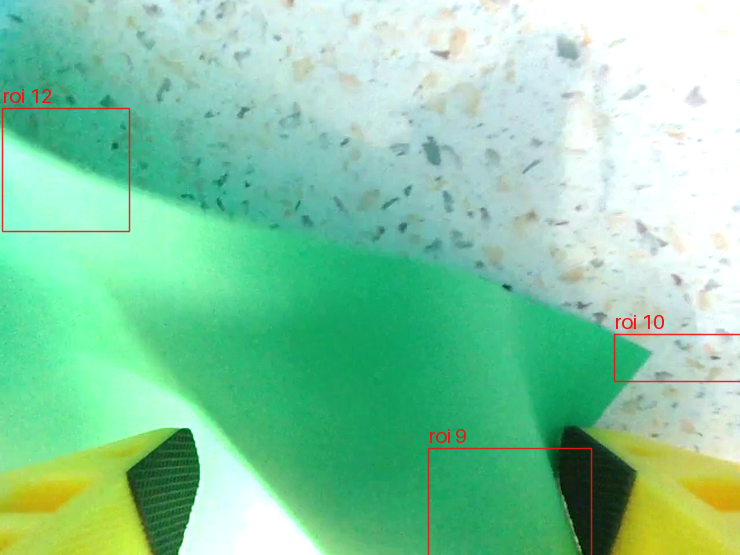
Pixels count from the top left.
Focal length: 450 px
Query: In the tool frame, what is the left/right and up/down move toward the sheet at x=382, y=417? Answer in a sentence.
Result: You'd go 0.001 metres to the right and 0.004 metres up.
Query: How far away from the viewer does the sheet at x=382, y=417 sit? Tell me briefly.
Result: Looks like 0.095 metres.
